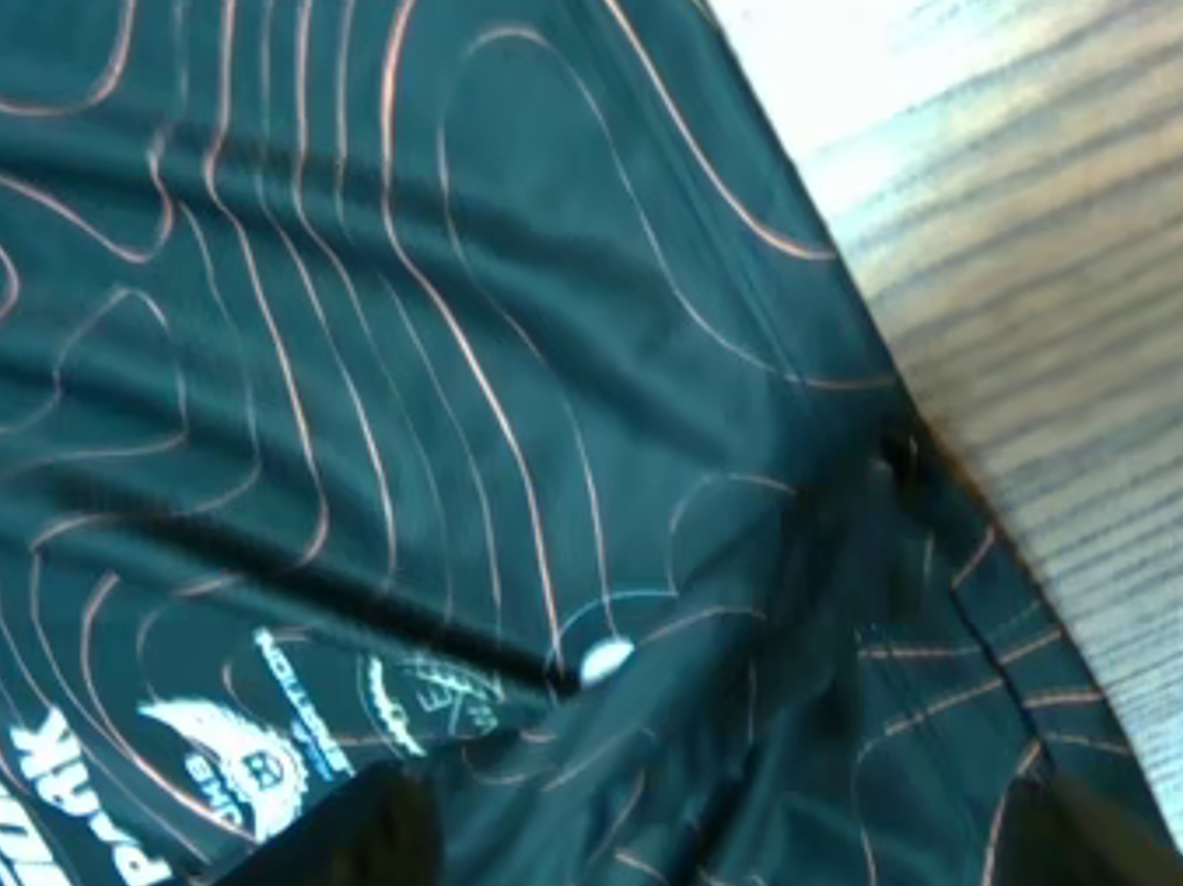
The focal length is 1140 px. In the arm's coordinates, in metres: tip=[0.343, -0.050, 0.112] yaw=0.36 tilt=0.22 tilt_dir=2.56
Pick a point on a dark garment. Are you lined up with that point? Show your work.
Dark garment: pixel (253, 376)
Going straight down, the gripper lands at: (803, 439)
Offset right in the image ≈ -0.110 m
Offset up in the image ≈ 0.007 m
Image right, in the arm's axes = (cos(yaw), sin(yaw)) = (cos(0.36), sin(0.36)) = (0.936, 0.352)
Image up, in the arm's axes = (-sin(yaw), cos(yaw)) = (-0.352, 0.936)
Move = offset right · image right + offset up · image up = -0.110 · (0.936, 0.352) + 0.007 · (-0.352, 0.936) = (-0.105, -0.032) m
New position = tip + move = (0.343, -0.050) + (-0.105, -0.032) = (0.238, -0.082) m
Distance to move = √((-0.105)² + (-0.032)²) = 0.110 m
Lined up (within 0.02 m)? 0.110 ≥ 0.02, so no
